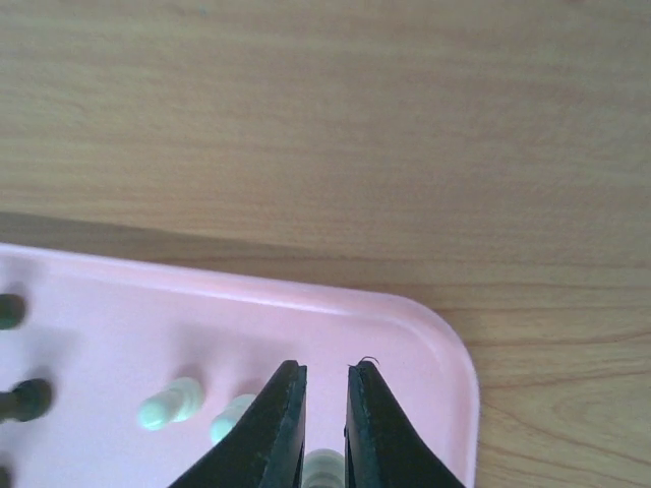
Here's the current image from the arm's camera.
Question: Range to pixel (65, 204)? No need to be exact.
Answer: 18 cm

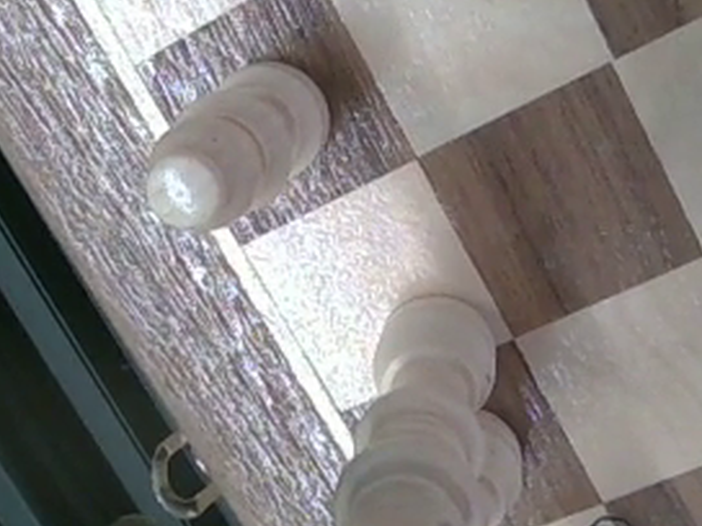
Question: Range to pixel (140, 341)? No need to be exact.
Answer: 16 cm

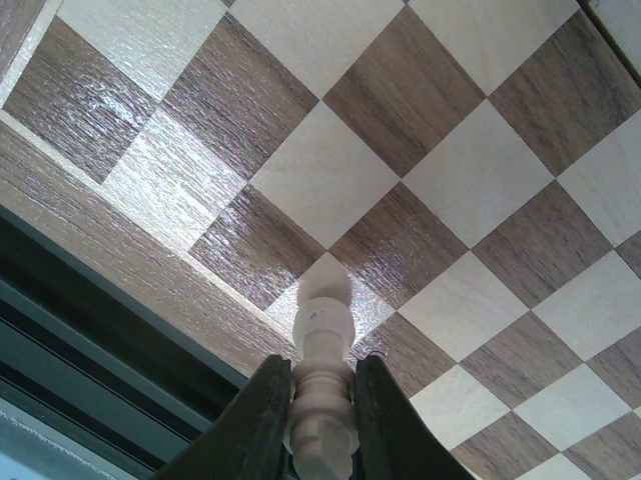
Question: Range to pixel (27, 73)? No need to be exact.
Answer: 10 cm

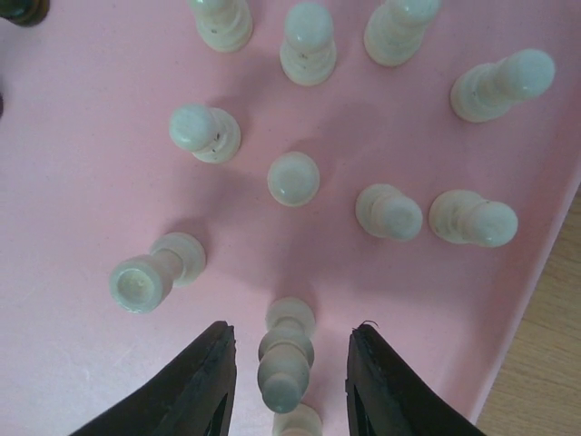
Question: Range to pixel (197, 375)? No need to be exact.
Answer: 6 cm

